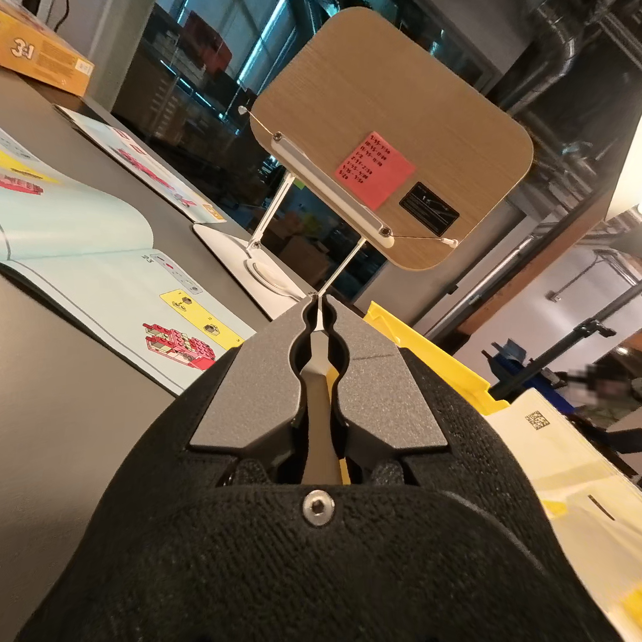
Camera-wise, the surface at (290, 6) or the yellow bin seen at (434, 350), which is closer?

yellow bin seen at (434, 350)

Tell me the distance between the surface at (302, 104) and the yellow bin seen at (434, 350). Report lengths in centimeters.

37.2

Identify whichever of the surface at (22, 378) and the surface at (302, 104) lies farther from the camera.

surface at (302, 104)

